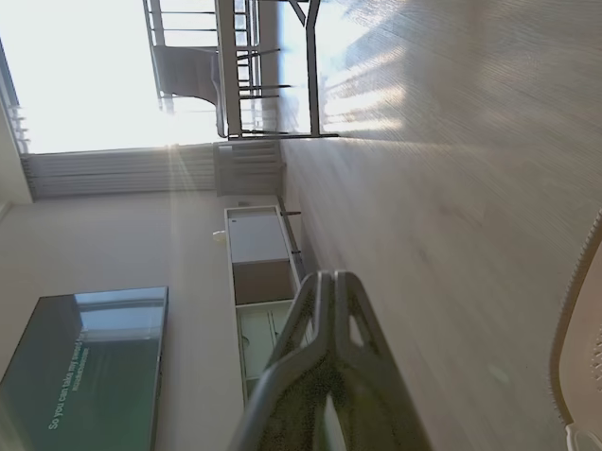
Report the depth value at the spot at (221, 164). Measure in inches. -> Its depth is about 157.0 in.
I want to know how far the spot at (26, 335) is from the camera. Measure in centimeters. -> Maybe 273.3 cm.
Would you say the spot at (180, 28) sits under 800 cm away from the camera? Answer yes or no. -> yes
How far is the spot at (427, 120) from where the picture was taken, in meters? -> 1.088 m from the camera.
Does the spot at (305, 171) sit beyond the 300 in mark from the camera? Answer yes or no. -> no
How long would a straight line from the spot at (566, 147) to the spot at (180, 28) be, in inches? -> Straight line: 161.5 in.
